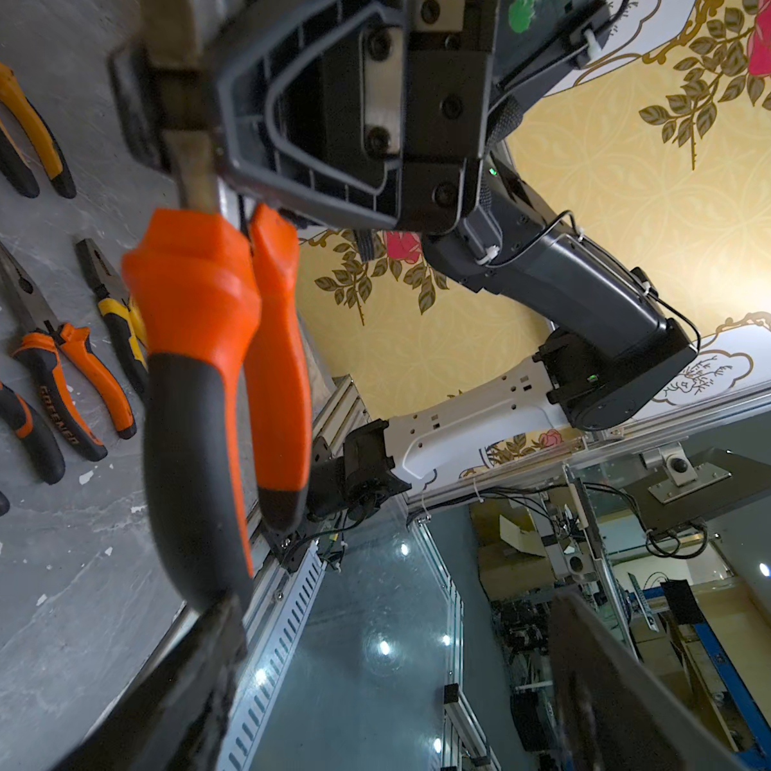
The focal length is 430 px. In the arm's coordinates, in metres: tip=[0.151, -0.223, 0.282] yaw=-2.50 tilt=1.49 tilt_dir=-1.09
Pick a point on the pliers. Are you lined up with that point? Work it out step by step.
Pliers: at (46, 335)
Going straight down, the gripper lands: left of the image
Gap right in the image ≈ -0.051 m (measured in the arm's xy plane; from this camera angle, the point appears right of the landing spot)
Gap up in the image ≈ 0.221 m
Image right, in the arm's axes = (cos(yaw), sin(yaw)) = (cos(-2.50), sin(-2.50)) = (-0.801, -0.598)
Image up, in the arm's axes = (-sin(yaw), cos(yaw)) = (0.598, -0.801)
Move = gap right * image right + gap up * image up = -0.051 * (-0.801, -0.598) + 0.221 * (0.598, -0.801) = (0.173, -0.147) m
New position = tip + move = (0.151, -0.223) + (0.173, -0.147) = (0.324, -0.370) m
Distance to move = sqrt(0.173^2 + (-0.147)^2) = 0.227 m
Lined up (within 0.02 m)? 0.227 >= 0.02, so no
